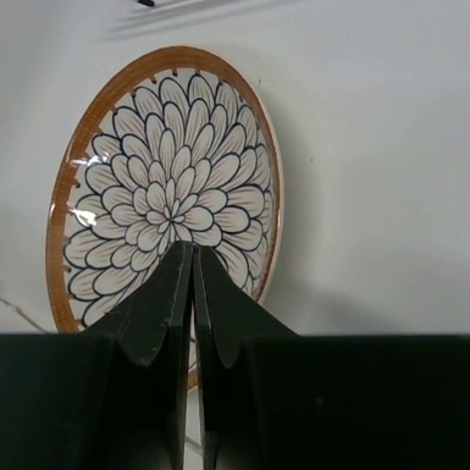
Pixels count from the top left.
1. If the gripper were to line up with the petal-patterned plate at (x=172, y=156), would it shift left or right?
left
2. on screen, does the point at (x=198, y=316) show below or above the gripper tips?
below
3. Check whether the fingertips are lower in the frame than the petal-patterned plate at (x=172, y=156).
yes
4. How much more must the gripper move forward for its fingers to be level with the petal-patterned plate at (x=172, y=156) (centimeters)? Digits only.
13
